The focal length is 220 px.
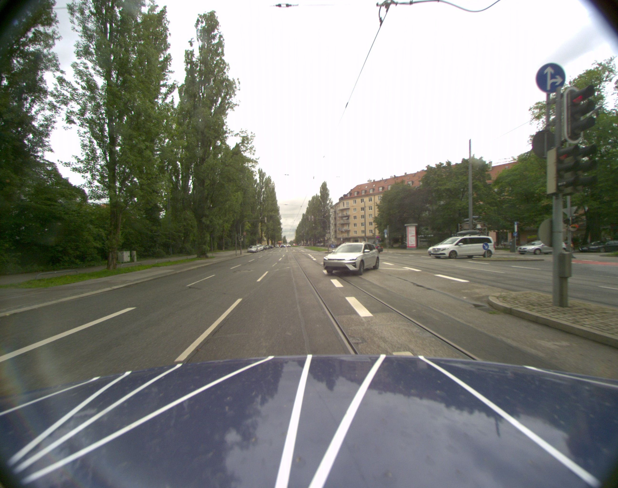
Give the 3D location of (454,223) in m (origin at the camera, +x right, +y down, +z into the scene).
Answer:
(23.84, -3.83, 35.99)

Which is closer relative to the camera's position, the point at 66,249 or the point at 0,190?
the point at 0,190

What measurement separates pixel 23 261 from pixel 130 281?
40.7 feet

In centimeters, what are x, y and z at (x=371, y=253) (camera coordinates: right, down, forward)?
(329, 38, 1158)

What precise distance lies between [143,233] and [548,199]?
29176 millimetres

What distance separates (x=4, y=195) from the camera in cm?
1063

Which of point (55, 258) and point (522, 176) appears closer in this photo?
point (55, 258)

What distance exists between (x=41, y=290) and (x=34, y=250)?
828cm

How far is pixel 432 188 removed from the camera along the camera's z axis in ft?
129

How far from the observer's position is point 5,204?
492 inches

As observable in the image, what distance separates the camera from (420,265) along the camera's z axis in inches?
530

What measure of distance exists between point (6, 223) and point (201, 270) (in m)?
10.6

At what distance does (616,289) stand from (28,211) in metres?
27.8

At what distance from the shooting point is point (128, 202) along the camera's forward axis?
13242mm

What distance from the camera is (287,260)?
802 inches

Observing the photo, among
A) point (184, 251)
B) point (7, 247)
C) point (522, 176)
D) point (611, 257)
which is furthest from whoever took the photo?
point (522, 176)

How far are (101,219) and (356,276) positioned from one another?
86.2ft

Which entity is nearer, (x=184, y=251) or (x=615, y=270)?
(x=615, y=270)

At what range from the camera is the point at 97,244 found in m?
19.2

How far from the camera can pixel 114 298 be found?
25.2 feet

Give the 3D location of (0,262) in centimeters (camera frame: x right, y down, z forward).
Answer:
(-1770, 91, 1240)

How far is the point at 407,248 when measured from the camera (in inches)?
1422

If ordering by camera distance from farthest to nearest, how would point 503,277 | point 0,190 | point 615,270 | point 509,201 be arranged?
1. point 509,201
2. point 0,190
3. point 615,270
4. point 503,277
